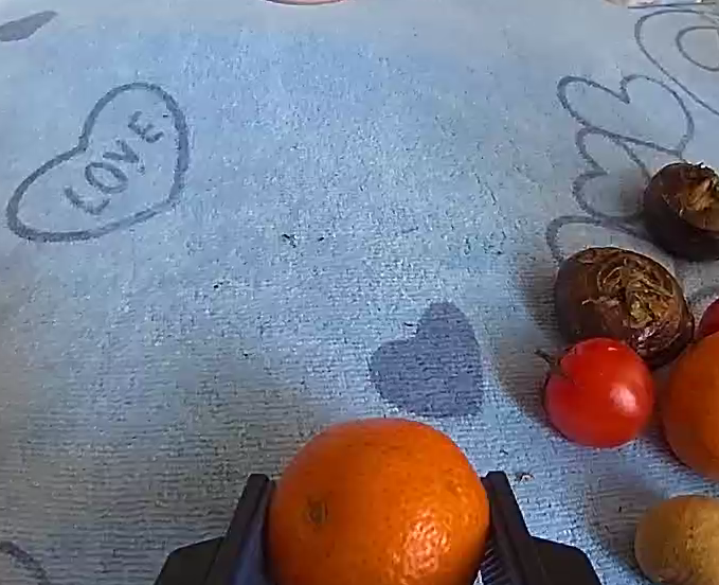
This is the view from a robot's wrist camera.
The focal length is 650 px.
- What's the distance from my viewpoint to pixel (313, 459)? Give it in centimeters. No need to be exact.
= 10
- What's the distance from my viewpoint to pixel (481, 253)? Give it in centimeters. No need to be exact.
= 20
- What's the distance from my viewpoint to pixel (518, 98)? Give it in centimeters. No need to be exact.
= 26
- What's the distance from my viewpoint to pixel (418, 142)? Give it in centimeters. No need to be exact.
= 23
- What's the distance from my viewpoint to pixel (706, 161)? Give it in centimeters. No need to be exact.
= 26
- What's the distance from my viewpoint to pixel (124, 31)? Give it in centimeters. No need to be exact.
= 27
